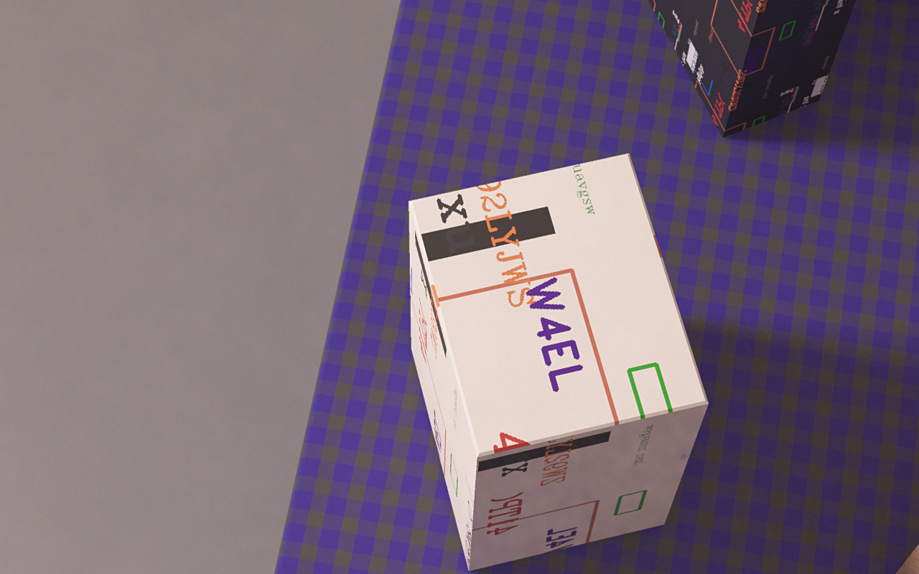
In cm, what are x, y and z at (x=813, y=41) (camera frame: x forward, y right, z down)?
(67.5, 11.7, -8.1)

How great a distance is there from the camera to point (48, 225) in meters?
1.621

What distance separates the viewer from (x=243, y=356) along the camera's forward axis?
1579 millimetres

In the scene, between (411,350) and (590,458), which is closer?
(590,458)

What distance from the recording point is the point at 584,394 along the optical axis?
55.5 cm

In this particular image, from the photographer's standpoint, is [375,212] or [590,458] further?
[375,212]

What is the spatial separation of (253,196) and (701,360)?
0.987 m

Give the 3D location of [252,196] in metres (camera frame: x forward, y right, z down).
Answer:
(1.633, -0.166, -0.072)

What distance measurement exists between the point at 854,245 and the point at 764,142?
0.049 metres

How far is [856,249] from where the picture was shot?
27.55 inches

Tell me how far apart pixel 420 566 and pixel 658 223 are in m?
0.146

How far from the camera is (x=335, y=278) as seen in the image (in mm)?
1606

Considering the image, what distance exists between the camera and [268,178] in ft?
5.382

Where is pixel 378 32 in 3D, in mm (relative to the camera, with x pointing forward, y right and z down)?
(1696, -67, -211)

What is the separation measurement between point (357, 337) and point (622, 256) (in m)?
0.140

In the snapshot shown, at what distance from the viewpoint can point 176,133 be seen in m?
1.655

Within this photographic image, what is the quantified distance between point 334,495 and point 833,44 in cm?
22.4

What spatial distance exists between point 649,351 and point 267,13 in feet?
3.890

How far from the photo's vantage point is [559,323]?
1.849 ft

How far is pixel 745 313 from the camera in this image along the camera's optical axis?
2.263 ft
